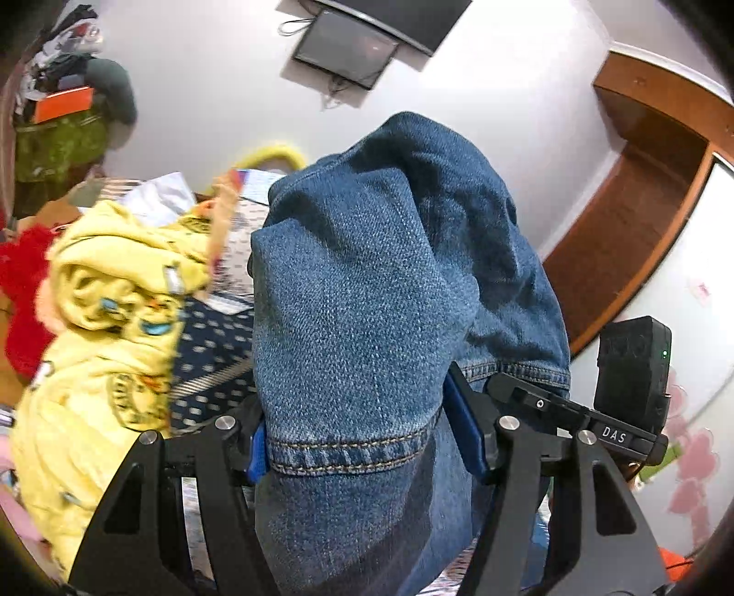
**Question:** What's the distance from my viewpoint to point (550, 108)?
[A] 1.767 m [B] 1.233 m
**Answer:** [B] 1.233 m

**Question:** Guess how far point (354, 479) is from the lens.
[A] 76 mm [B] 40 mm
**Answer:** [A] 76 mm

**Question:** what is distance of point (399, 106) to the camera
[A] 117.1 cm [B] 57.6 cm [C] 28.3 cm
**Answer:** [A] 117.1 cm

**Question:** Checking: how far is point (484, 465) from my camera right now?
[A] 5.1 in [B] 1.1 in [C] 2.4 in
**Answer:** [C] 2.4 in

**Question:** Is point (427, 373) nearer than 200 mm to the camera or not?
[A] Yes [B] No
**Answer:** [A] Yes

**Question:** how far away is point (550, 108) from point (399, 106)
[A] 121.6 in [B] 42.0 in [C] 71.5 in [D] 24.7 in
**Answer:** [B] 42.0 in

